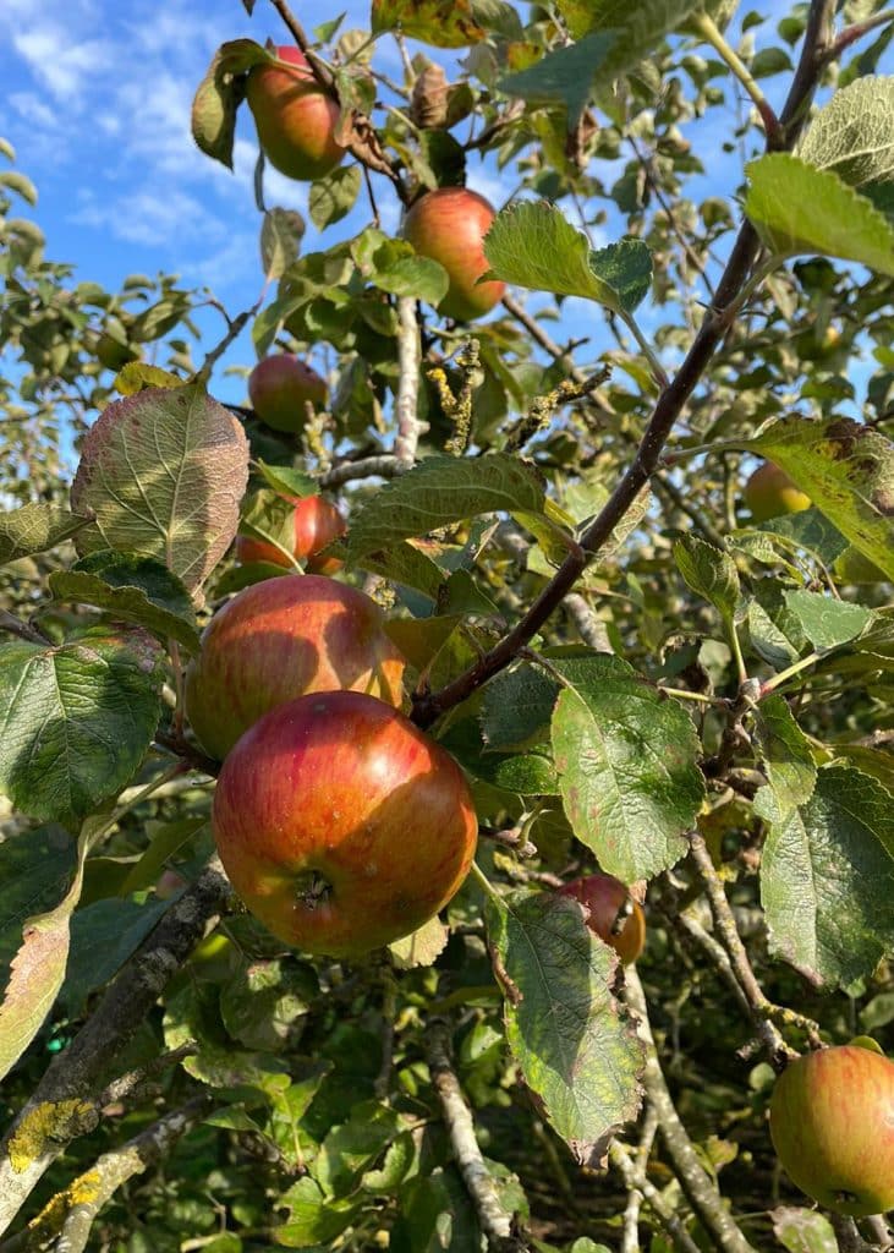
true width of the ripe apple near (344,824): 7.7 cm
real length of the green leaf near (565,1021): 8.2 cm
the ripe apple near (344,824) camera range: 37.1 cm
